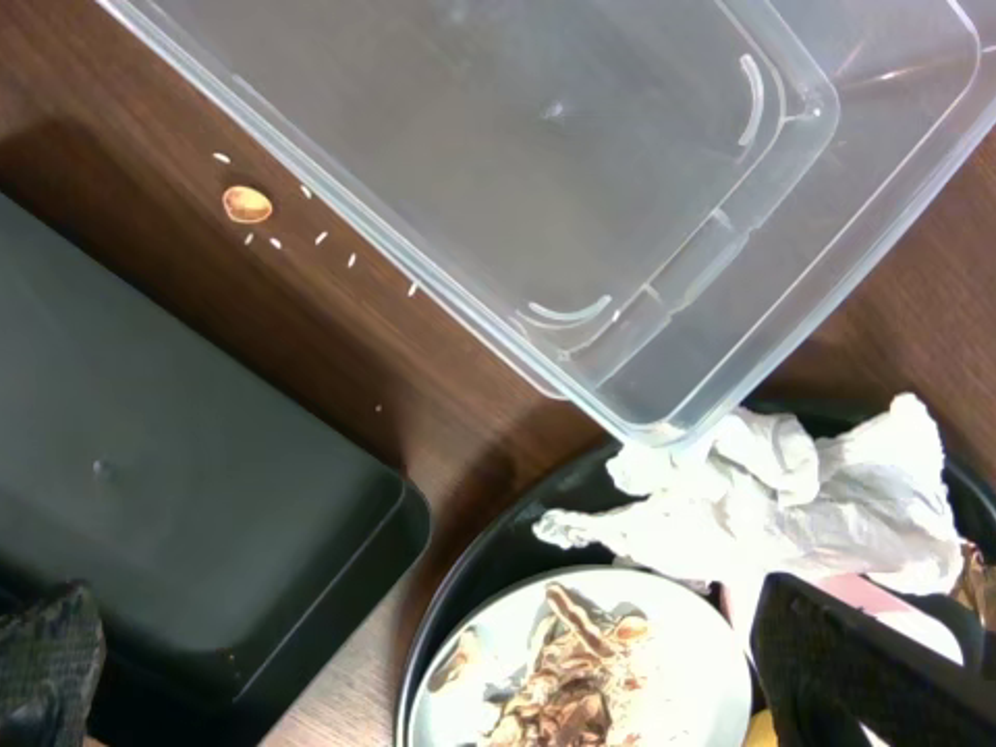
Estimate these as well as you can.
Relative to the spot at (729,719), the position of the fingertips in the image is higher.
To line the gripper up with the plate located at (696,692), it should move 5.6 inches to the right and 9.7 inches down.
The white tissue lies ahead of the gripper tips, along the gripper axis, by 7.4 inches.
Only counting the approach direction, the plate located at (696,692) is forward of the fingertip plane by 7.2 inches.
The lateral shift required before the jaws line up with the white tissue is 6.3 inches to the right.
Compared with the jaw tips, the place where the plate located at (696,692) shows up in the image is lower.
